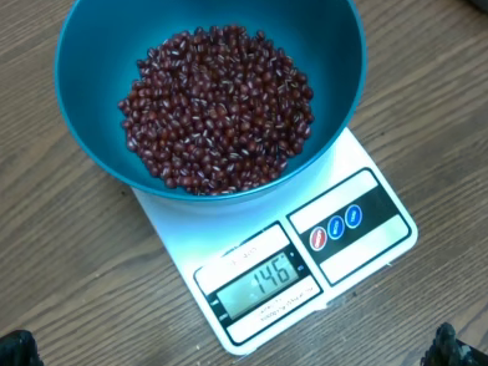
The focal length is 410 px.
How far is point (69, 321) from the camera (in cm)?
28.0
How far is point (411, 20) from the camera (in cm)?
33.5
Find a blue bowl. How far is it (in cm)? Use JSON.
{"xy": [121, 21], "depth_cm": 25.4}
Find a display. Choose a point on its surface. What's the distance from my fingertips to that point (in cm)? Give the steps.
Where the fingertips would meet: at (234, 354), depth ≈ 9.5 cm
Display: at (274, 274), depth ≈ 26.6 cm
Ahead = object depth - fingertip depth = 26.6 - 9.5 = 17.1 cm
Right of the fingertips ≈ 2.5 cm
Down from the fingertips ≈ 0.8 cm
Straight-line distance = sqrt(ahead^2 + right^2 + down^2) = sqrt(17.1^2 + 2.5^2 + 0.8^2) = 17.3 cm
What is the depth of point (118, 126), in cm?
26.5
